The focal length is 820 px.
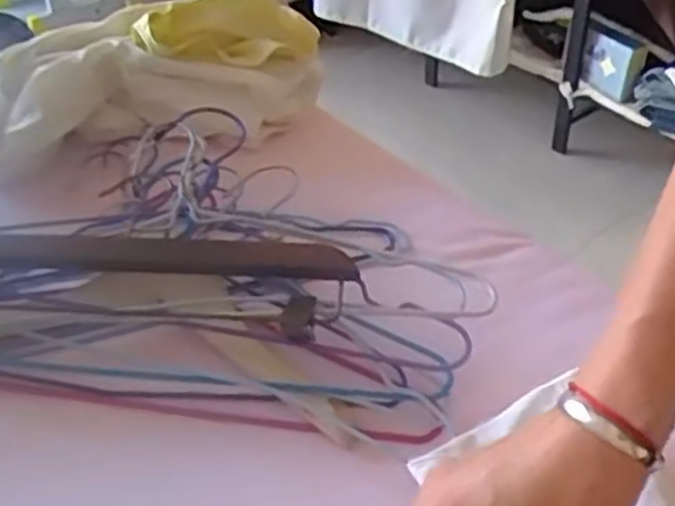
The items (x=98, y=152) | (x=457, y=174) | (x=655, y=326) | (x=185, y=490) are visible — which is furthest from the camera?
(x=457, y=174)

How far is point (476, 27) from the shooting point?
1.475 metres

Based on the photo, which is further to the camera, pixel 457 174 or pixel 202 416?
pixel 457 174

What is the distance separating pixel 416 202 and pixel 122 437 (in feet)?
0.979

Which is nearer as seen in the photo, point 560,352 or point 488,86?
point 560,352

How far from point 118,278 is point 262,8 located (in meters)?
0.330

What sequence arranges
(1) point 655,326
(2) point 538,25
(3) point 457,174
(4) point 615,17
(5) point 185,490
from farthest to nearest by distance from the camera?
(3) point 457,174
(2) point 538,25
(4) point 615,17
(5) point 185,490
(1) point 655,326

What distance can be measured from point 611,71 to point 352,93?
1.663ft

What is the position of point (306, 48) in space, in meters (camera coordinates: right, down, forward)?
(-0.029, -0.187, 0.753)

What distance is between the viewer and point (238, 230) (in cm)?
58.6

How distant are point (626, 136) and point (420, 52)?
427 mm

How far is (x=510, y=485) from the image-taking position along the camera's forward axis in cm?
31.5

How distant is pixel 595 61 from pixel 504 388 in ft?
3.421

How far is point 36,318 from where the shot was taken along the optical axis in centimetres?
53.7

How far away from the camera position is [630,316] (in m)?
0.317

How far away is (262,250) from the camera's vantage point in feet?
1.756

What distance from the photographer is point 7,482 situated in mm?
484

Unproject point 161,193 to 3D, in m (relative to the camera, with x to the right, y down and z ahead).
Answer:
(-0.134, -0.046, 0.627)

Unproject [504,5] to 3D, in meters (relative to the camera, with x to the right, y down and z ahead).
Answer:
(0.289, -0.428, 1.415)

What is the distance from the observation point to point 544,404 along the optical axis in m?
0.452

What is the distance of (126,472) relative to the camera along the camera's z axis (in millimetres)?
484

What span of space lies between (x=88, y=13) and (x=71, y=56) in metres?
1.514

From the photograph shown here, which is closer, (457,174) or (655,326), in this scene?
(655,326)
